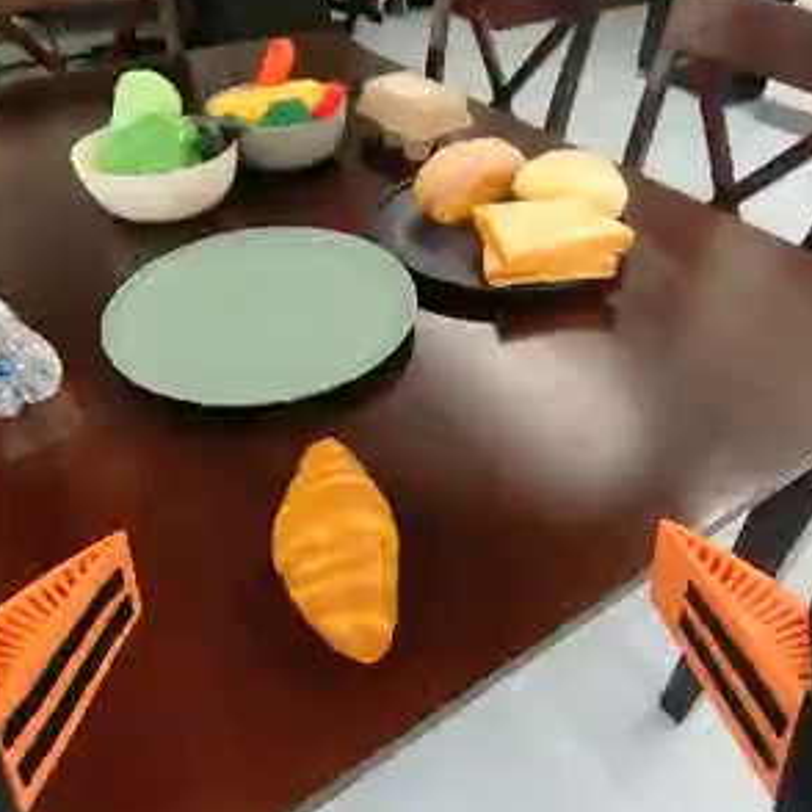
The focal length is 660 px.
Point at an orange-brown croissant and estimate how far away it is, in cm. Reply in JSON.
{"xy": [338, 556], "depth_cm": 33.4}
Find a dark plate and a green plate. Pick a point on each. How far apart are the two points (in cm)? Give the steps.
Dark plate: at (448, 255), depth ~ 63.2 cm
Green plate: at (261, 316), depth ~ 55.1 cm
Offset in the image plane ~ 17.6 cm
Depth offset = 63.2 - 55.1 = 8.1 cm
Straight-line distance = sqrt(offset in the image plane**2 + depth offset**2) = sqrt(17.6**2 + 8.1**2) = 19.4 cm
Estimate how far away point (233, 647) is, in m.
0.34
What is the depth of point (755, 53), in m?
0.81
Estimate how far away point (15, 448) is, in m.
0.45
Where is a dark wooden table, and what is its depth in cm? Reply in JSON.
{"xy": [528, 462], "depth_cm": 43.6}
